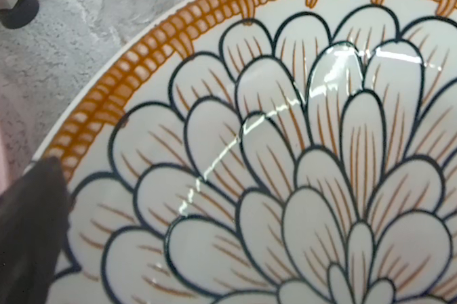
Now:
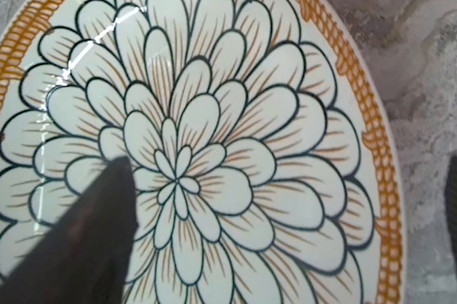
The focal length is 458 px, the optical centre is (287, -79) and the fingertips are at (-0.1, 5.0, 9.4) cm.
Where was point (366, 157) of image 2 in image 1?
out of view
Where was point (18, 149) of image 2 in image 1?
[130, 154]
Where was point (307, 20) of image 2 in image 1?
out of view
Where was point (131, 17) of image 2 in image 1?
[342, 63]
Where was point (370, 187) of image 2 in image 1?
out of view
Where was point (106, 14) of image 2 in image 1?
[316, 41]
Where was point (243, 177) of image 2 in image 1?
out of view
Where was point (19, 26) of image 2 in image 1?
out of view
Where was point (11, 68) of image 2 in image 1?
[185, 38]
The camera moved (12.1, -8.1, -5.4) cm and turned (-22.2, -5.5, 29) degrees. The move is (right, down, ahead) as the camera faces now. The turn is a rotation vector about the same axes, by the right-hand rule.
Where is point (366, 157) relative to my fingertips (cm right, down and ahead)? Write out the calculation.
In image 1: out of view, so can't triangulate
Estimated depth ≈ 17.0 cm
Right of the camera ≈ 2.9 cm
Down from the camera ≈ 8.2 cm
From the fingertips = (right, down, depth) − fingertips = (2.9, 8.2, 17.0) − (-0.1, 5.0, 9.4) = (3.0, 3.2, 7.6) cm
Would closing now pinch that exact spot? no
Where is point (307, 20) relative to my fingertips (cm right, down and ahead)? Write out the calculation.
In image 1: out of view, so can't triangulate
Estimated depth ≈ 18.3 cm
Right of the camera ≈ 0.8 cm
Down from the camera ≈ 3.7 cm
From the fingertips = (right, down, depth) − fingertips = (0.8, 3.7, 18.3) − (-0.1, 5.0, 9.4) = (0.9, -1.3, 8.9) cm
Would closing now pinch that exact spot? no
